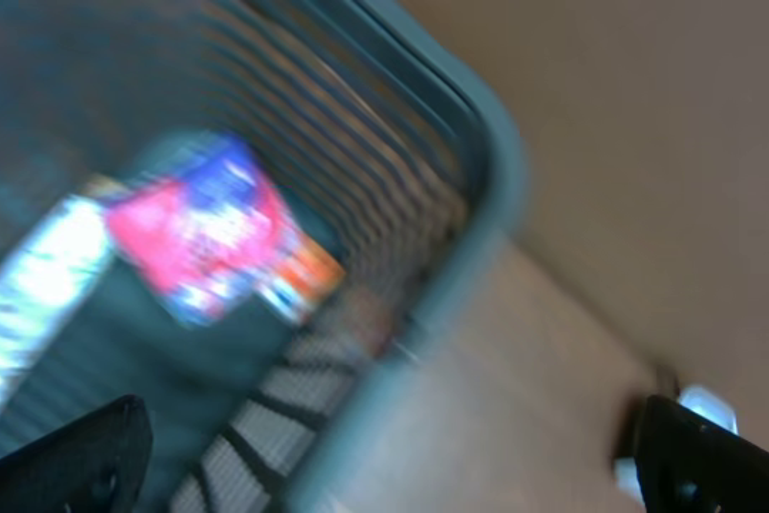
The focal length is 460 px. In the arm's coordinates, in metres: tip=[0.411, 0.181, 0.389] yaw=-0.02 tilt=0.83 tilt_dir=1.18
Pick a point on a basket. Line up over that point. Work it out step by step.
Basket: pixel (67, 80)
Spot straight below the gripper: (235, 403)
Error right in the picture ≈ -0.143 m
Error up in the picture ≈ 0.213 m
Picture right, in the arm's axes = (cos(yaw), sin(yaw)) = (cos(-0.02), sin(-0.02)) = (1.000, -0.020)
Picture up, in the arm's axes = (-sin(yaw), cos(yaw)) = (0.020, 1.000)
Move = error right * picture right + error up * picture up = -0.143 * (1.000, -0.020) + 0.213 * (0.020, 1.000) = (-0.139, 0.216) m
Goal = tip + move = (0.411, 0.181) + (-0.139, 0.216) = (0.272, 0.397) m
Length of the move = sqrt((-0.139)^2 + 0.216^2) = 0.257 m
Lined up before the move (within 0.02 m)? 0.257 >= 0.02, so no
